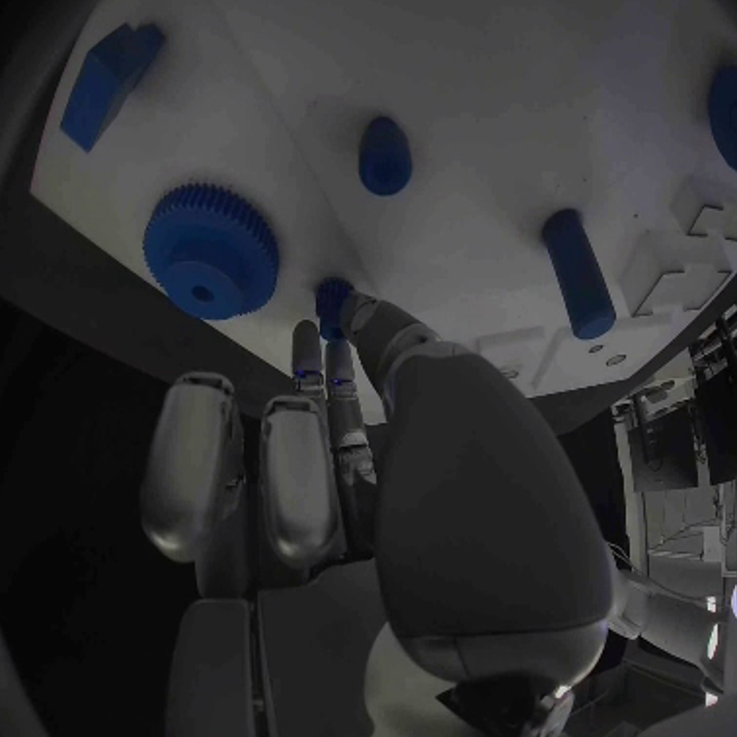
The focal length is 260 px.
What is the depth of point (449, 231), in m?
0.088
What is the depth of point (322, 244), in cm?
10.6
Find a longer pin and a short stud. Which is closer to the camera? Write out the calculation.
Longer pin: at (580, 271), depth: about 7.2 cm
Short stud: at (383, 155), depth: about 5.0 cm
Comparison: 5.0 < 7.2
Closer: short stud
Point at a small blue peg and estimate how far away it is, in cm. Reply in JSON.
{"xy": [334, 299], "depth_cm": 12.3}
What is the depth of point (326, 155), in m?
0.060
